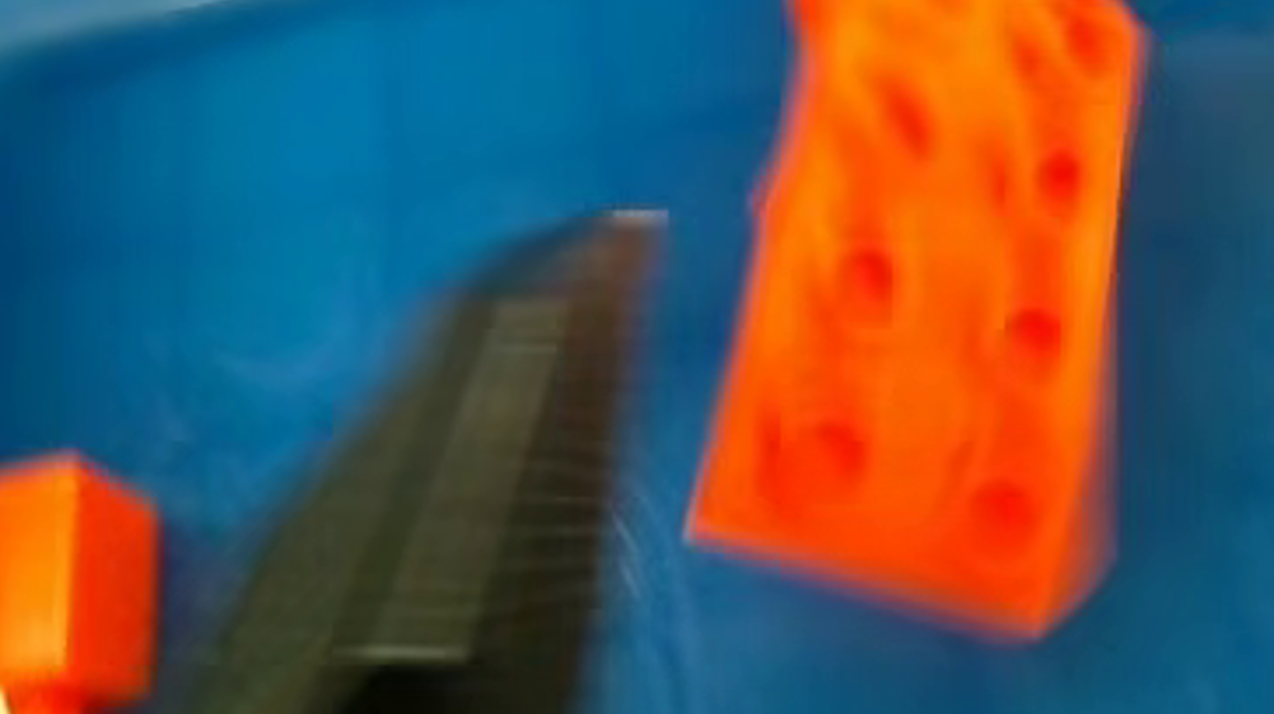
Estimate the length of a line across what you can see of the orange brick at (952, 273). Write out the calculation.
Real size: about 3.4 cm
Edge pixels: (763, 230), (1107, 309)
Apparent size = sqrt((1107 - 763)^2 + (309 - 230)^2) = 353 px
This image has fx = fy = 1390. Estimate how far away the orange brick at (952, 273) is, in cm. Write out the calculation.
Distance = focal length * real size / apparent size = 1390 * 3.4 / 353 = 13.4 cm
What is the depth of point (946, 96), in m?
0.144
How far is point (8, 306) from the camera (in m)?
0.169
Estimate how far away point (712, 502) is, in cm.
12.5
